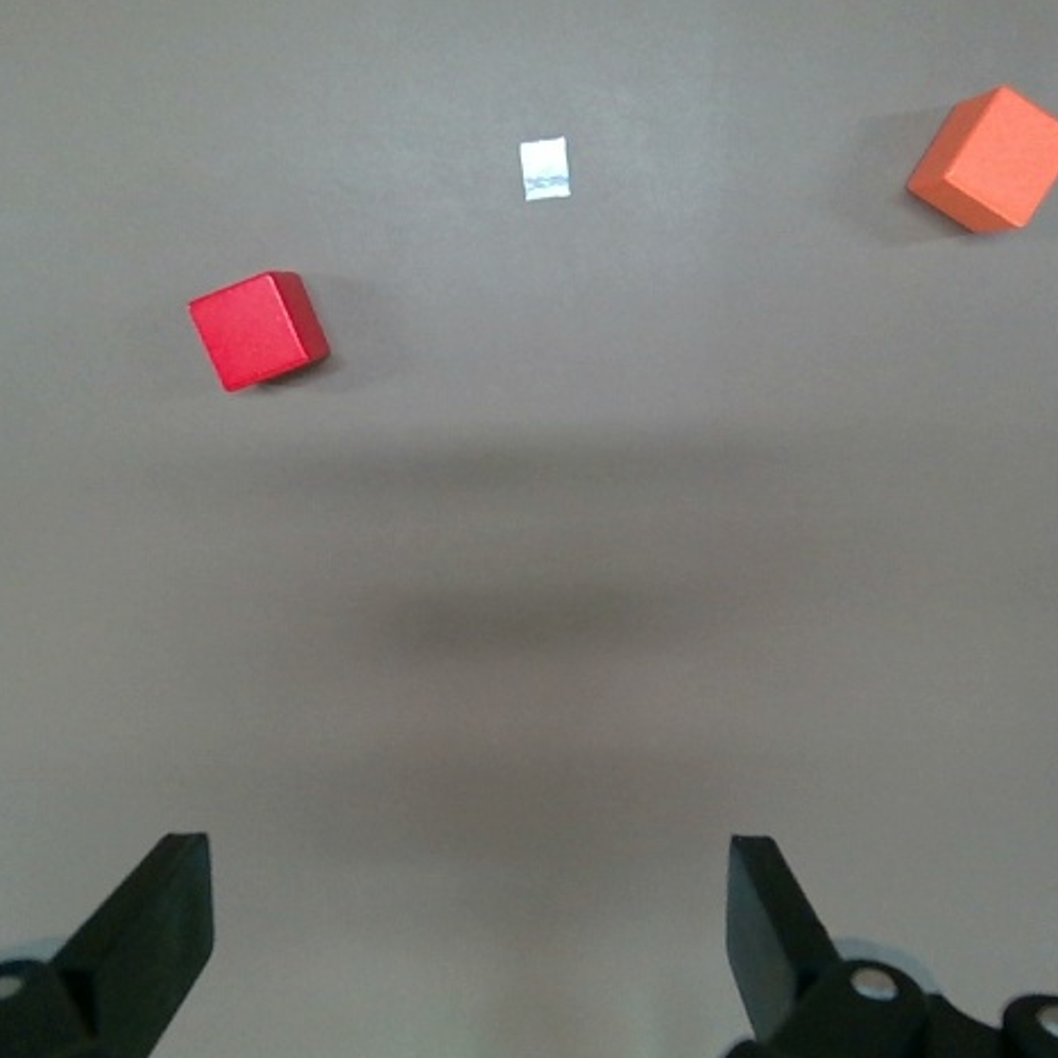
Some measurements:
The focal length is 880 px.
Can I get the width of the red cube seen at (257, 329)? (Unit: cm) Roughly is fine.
around 6 centimeters
